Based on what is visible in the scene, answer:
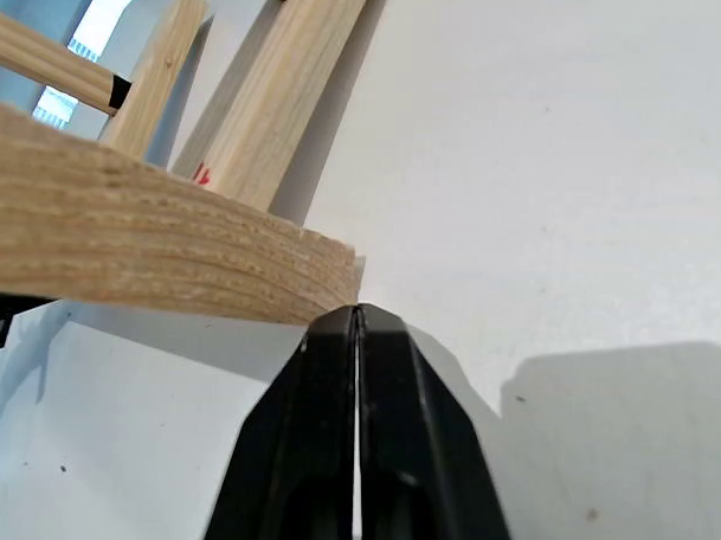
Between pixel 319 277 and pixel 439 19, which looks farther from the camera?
pixel 439 19

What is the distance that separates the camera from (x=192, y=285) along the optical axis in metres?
0.08

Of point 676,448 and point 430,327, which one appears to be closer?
point 676,448

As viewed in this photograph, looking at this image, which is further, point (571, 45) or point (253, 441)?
point (571, 45)

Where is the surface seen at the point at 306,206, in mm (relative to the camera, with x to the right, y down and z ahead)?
(-22, -25, 144)

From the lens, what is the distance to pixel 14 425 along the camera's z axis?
0.896ft

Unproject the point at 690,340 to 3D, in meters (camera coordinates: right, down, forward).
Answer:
(0.061, 0.013, 0.066)

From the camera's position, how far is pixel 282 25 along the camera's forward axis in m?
0.15

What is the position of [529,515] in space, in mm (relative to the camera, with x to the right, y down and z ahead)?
(34, 49, 69)

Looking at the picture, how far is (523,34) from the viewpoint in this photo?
113mm

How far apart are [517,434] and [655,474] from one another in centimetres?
2.3

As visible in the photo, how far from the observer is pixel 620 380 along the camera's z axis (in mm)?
69

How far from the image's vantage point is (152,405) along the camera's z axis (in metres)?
0.16

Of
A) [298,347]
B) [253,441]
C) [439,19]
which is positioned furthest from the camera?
[439,19]

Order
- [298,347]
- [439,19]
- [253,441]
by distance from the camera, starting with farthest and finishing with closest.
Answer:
[439,19] → [298,347] → [253,441]

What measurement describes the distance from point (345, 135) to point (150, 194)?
0.289ft

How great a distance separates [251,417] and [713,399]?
0.268 feet

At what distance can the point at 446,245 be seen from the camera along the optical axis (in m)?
0.10

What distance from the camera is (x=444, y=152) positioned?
4.52 inches

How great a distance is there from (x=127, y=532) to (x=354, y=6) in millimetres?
230

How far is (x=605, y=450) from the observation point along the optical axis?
6.7cm

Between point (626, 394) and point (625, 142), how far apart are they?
0.185ft
